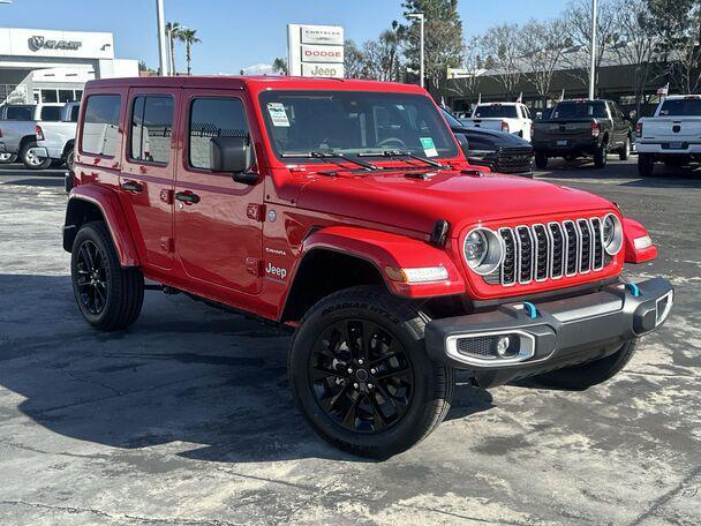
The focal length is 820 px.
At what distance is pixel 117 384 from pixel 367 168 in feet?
6.93

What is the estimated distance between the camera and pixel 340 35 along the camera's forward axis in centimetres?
2646

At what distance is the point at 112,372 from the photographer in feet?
18.0

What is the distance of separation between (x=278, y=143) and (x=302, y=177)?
0.88 feet

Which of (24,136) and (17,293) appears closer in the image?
(17,293)

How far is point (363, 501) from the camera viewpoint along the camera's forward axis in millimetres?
3666

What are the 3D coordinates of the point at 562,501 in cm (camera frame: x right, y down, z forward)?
(95, 107, 367)

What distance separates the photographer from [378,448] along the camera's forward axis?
4.02 m

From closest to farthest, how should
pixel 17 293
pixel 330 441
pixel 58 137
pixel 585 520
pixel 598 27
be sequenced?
pixel 585 520 → pixel 330 441 → pixel 17 293 → pixel 58 137 → pixel 598 27

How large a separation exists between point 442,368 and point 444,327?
26 centimetres

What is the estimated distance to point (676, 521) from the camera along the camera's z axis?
3.49m

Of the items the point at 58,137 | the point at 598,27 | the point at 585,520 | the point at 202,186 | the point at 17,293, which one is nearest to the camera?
the point at 585,520

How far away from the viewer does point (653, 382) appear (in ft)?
17.2

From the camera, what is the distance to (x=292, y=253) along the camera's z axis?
4508 millimetres

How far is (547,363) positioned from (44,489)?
242cm

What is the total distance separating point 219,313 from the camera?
23.3ft

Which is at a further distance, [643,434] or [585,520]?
[643,434]

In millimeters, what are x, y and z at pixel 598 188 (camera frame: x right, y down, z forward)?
(5209, -1559, 17181)

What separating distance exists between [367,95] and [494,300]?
1.97m

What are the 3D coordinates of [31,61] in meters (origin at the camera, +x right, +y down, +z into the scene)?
(-22.52, -14.21, 57.92)

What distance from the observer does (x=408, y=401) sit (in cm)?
390

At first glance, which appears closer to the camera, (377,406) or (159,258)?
(377,406)

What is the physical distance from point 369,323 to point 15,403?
94.0 inches
